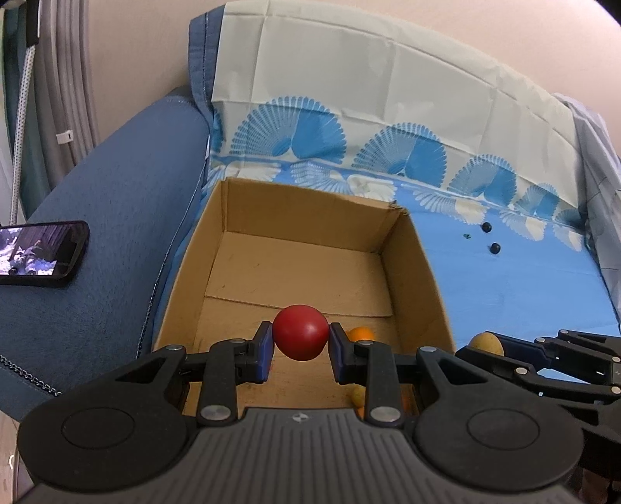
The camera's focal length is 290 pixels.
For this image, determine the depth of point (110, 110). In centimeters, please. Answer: 70.7
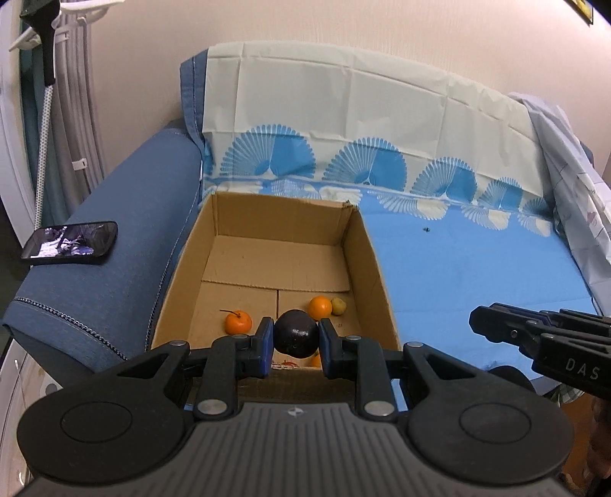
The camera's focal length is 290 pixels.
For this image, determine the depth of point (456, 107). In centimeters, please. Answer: 71.8
